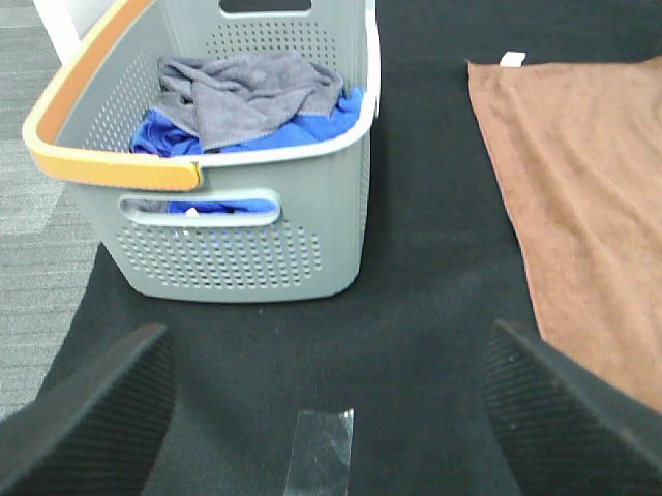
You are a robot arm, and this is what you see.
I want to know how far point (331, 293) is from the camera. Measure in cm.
Around 47.6 cm
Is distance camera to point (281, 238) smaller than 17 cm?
No
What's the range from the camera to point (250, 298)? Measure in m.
Around 0.469 m
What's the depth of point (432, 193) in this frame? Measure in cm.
Around 57.3 cm
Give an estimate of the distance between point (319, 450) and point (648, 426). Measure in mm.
Around 345 mm
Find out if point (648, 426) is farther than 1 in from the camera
Yes
